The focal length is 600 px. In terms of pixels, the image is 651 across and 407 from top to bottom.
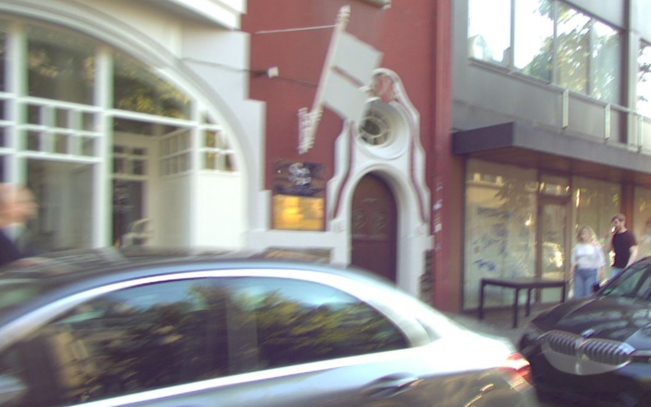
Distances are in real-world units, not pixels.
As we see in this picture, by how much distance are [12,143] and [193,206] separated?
1935 millimetres

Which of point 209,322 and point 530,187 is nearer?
point 209,322

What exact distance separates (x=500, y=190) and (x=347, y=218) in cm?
372

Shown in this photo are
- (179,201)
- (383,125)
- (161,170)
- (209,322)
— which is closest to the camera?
(209,322)

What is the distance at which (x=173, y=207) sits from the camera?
8.05m

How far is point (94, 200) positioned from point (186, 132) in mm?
1533

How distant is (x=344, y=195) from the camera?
8563 millimetres

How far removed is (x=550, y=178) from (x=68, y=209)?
8.73 metres

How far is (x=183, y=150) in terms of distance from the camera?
25.2 ft

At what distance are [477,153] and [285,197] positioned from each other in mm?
4003

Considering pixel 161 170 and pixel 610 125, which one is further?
pixel 610 125

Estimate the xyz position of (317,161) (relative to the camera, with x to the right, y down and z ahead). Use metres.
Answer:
(-0.09, -0.56, 8.39)

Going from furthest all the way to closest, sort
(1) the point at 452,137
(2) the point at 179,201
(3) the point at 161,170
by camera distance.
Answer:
(1) the point at 452,137 → (3) the point at 161,170 → (2) the point at 179,201

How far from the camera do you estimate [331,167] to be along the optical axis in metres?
8.51

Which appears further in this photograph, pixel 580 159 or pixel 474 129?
pixel 580 159

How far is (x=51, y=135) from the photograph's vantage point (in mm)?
6521

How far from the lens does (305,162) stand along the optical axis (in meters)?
8.26

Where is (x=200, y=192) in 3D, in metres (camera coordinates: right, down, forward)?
(-1.50, -0.11, 7.43)

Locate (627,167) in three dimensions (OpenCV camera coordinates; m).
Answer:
(5.93, -0.70, 11.32)

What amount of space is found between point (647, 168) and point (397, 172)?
5637 millimetres

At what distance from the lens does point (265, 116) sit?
797 centimetres

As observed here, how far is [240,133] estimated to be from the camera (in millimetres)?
7799

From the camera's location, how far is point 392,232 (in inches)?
373
